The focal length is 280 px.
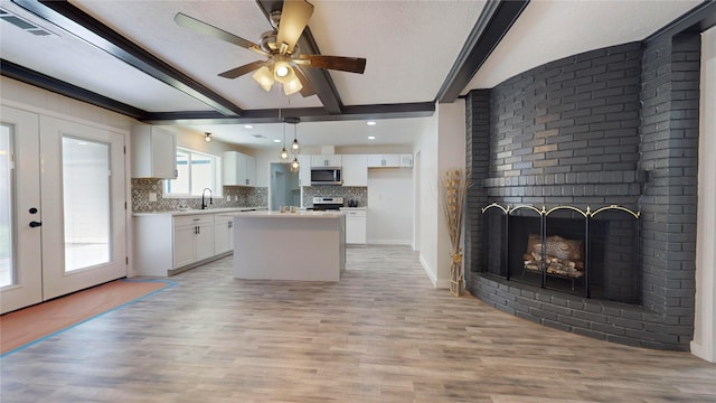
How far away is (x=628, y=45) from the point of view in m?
2.30

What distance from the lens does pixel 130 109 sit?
13.0ft

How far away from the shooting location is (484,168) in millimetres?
3350

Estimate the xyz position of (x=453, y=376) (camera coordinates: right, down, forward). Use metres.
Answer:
(0.64, 1.17, 1.87)

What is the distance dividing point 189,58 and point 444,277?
3677 mm

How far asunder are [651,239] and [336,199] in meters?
5.43

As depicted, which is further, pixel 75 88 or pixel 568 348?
pixel 75 88

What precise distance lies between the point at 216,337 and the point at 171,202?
11.5 feet

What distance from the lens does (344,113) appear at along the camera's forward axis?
155 inches

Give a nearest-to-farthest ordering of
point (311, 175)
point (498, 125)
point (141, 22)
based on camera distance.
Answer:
point (141, 22), point (498, 125), point (311, 175)

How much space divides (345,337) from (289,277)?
1.83 meters

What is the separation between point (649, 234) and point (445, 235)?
6.00 ft

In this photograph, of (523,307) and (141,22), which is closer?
(141,22)

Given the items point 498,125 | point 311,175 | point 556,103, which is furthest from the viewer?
point 311,175

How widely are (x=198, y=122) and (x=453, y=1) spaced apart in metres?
3.98

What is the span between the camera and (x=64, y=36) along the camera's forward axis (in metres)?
2.23

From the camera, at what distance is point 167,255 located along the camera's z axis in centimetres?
416

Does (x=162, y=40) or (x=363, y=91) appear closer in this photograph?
(x=162, y=40)

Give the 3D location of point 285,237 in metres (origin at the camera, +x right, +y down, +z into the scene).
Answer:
(-1.03, 0.52, 3.98)

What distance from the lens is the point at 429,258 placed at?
4.20m

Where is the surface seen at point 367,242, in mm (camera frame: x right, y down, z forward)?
(232, 996, 6801)

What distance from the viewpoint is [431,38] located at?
2254 millimetres

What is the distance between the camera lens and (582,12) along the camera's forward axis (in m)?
1.91
